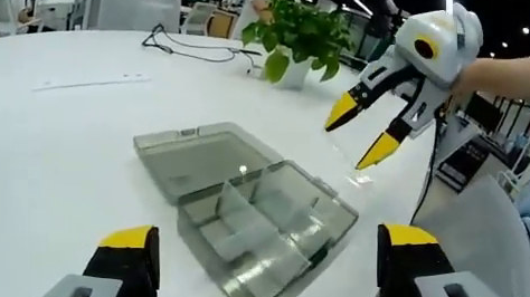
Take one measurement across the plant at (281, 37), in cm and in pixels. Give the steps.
Actual span ≈ 28.3 cm
Opposite edges: (249, 25), (338, 60)
Span in pixels = √((338 - 249)² + (60 - 25)²) = 96 px
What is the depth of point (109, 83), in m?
0.410
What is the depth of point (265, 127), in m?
0.461
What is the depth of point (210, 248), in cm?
15.6
